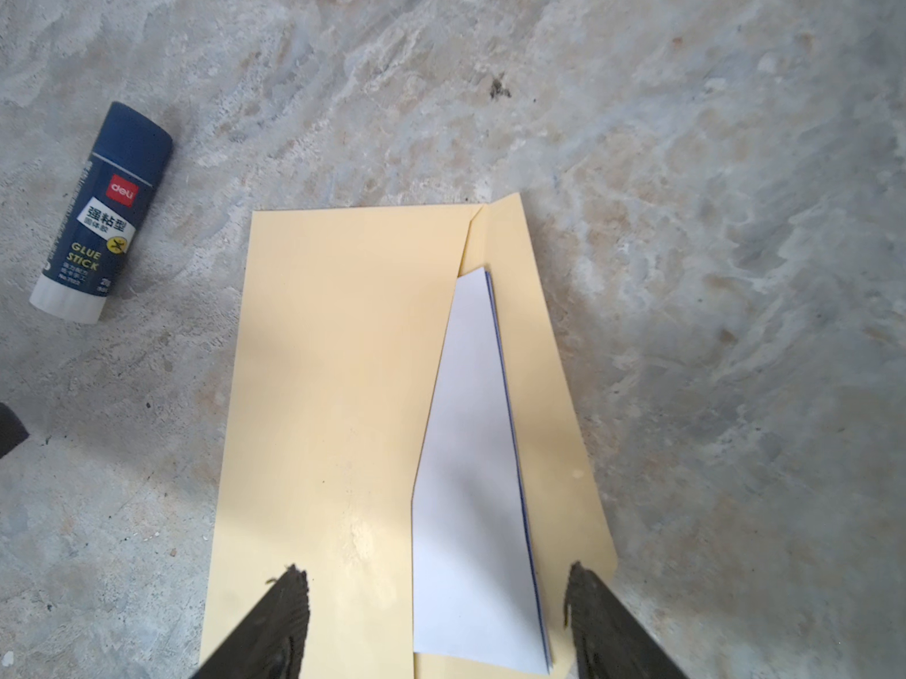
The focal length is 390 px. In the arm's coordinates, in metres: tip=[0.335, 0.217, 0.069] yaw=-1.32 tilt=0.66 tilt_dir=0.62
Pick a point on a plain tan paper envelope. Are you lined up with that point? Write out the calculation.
Plain tan paper envelope: at (350, 274)
Where the gripper would land if it went straight down: (469, 537)
Gap right in the image: about -0.050 m
Gap up in the image: about 0.099 m
Image right, in the arm's axes = (cos(yaw), sin(yaw)) = (cos(-1.32), sin(-1.32)) = (0.248, -0.969)
Image up, in the arm's axes = (-sin(yaw), cos(yaw)) = (0.969, 0.248)
Move = gap right * image right + gap up * image up = -0.050 * (0.248, -0.969) + 0.099 * (0.969, 0.248) = (0.084, 0.073) m
Target = tip + move = (0.335, 0.217) + (0.084, 0.073) = (0.419, 0.290) m
Length of the move = sqrt(0.084^2 + 0.073^2) = 0.111 m
Lined up (within 0.02 m)? 0.111 >= 0.02, so no
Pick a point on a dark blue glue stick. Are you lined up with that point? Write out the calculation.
Dark blue glue stick: at (124, 171)
Where the gripper would land if it went straight down: (469, 537)
Gap right in the image: about -0.156 m
Gap up in the image: about 0.150 m
Image right, in the arm's axes = (cos(yaw), sin(yaw)) = (cos(-1.32), sin(-1.32)) = (0.248, -0.969)
Image up, in the arm's axes = (-sin(yaw), cos(yaw)) = (0.969, 0.248)
Move = gap right * image right + gap up * image up = -0.156 * (0.248, -0.969) + 0.150 * (0.969, 0.248) = (0.107, 0.188) m
Target = tip + move = (0.335, 0.217) + (0.107, 0.188) = (0.442, 0.405) m
Length of the move = sqrt(0.107^2 + 0.188^2) = 0.216 m
Lined up (within 0.02 m)? 0.216 >= 0.02, so no
